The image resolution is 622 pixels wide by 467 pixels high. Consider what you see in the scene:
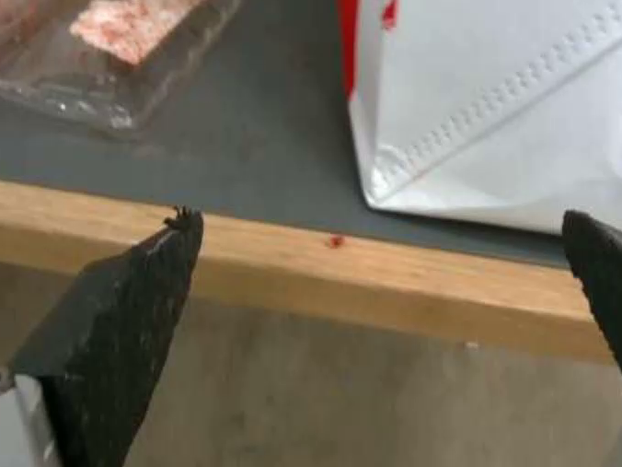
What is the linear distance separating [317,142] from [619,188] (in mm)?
150

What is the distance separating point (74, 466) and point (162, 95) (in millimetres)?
227

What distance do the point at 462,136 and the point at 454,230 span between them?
3.8 cm

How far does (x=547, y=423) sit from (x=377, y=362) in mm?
422

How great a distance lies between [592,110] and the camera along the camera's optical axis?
164 millimetres

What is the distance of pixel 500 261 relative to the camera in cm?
20.2

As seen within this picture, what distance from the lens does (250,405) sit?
1.03 metres

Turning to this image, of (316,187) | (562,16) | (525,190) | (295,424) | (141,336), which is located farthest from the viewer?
(295,424)

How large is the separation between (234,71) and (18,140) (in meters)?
0.12

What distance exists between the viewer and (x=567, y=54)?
0.522 feet

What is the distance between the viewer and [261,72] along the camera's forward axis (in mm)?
302

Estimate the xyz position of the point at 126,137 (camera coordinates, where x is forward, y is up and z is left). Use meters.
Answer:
(0.258, 0.040, 0.102)

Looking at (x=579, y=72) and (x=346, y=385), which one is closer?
(x=579, y=72)

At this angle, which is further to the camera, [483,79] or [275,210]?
[275,210]

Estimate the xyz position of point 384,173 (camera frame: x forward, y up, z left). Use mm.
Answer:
(211, 21, -35)

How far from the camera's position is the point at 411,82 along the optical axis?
0.612ft

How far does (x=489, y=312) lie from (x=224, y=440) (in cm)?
89.8

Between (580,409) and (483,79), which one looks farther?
(580,409)

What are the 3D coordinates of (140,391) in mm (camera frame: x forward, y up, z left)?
(98, -25, 36)

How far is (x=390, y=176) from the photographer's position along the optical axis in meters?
0.21

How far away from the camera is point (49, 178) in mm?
240

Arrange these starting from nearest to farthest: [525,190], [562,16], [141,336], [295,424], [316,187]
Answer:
[141,336], [562,16], [525,190], [316,187], [295,424]

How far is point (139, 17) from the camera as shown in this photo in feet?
1.04
